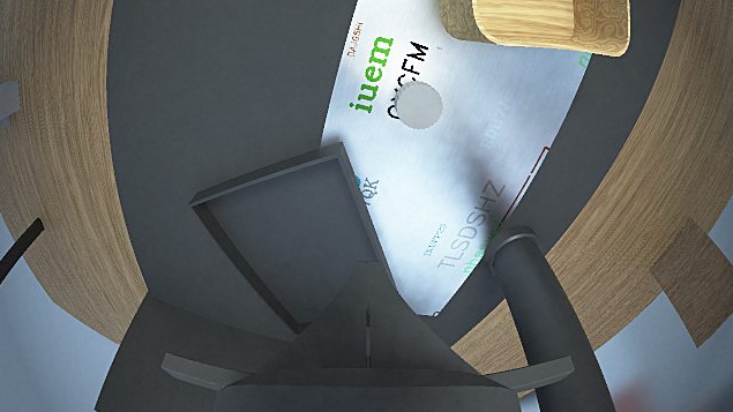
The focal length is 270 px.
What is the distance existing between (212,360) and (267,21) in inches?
22.40

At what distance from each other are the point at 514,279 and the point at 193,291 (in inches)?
21.18

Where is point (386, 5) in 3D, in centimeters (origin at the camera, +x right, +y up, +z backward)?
(1.8, 17.9, -19.9)

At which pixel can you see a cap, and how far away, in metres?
[418,105], 0.234 metres

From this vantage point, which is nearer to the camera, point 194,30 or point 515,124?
point 194,30

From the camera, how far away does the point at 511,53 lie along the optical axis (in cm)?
21.8

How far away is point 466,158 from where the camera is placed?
0.29 metres

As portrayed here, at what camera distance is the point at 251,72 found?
23.1 centimetres

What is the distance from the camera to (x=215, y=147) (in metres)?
0.28

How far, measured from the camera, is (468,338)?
196.0cm

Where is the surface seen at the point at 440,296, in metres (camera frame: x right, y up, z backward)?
(0.123, -0.150, -0.430)

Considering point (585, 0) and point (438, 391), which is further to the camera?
point (585, 0)

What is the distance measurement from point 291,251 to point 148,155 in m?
0.24

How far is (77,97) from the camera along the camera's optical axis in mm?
780

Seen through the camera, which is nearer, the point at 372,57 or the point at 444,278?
the point at 372,57

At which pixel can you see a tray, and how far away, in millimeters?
(293, 231), 342 millimeters

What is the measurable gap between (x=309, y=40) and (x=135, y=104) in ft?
0.76

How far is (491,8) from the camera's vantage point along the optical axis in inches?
7.55

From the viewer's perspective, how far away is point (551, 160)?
0.29 meters
